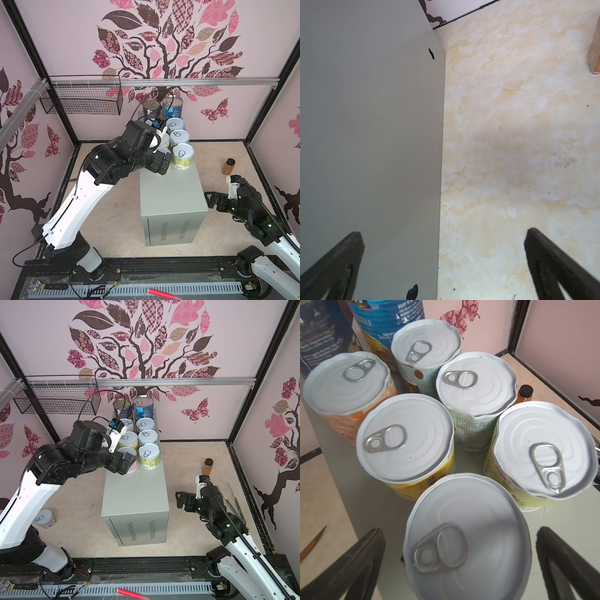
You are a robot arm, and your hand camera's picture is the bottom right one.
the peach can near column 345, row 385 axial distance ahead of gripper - 3.9 in.
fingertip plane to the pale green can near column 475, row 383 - 3.7 in.
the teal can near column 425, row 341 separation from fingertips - 6.9 in.
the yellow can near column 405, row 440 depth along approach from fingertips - 2.2 in.
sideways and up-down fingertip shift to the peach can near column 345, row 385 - Left 4.0 in and up 2.5 in.
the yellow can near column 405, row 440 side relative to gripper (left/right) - Left.
